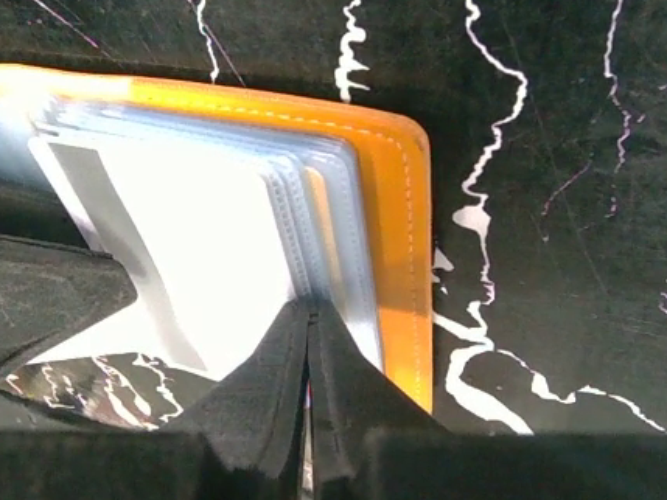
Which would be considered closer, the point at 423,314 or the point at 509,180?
the point at 509,180

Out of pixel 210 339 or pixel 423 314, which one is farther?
pixel 210 339

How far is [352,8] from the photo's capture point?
102mm

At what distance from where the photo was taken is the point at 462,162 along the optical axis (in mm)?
119

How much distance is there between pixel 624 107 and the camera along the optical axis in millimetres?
100

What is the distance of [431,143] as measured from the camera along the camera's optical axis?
0.386 ft

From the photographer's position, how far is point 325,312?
0.132 metres

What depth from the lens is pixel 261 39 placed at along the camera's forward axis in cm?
11.2

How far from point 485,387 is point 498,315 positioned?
0.032 meters

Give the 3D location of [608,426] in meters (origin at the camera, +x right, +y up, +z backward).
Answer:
(0.067, -0.043, -0.167)

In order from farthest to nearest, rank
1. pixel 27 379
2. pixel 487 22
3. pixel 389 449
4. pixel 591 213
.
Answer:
pixel 27 379 → pixel 591 213 → pixel 487 22 → pixel 389 449

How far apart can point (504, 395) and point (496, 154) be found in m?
0.080

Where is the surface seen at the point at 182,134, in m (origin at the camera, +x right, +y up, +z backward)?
(-0.028, 0.022, -0.126)

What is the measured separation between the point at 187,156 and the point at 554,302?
7.8 centimetres

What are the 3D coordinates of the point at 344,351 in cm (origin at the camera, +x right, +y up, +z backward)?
(0.2, -1.6, -10.9)

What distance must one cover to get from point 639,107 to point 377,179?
4.4 cm

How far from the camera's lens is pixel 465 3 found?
96 mm

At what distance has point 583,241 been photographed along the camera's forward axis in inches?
4.84

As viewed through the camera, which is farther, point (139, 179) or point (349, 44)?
point (139, 179)

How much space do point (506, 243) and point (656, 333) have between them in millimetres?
36

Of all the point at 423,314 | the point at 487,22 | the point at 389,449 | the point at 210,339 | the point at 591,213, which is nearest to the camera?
the point at 389,449

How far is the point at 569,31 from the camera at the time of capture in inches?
3.68

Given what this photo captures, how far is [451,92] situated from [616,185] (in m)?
0.031
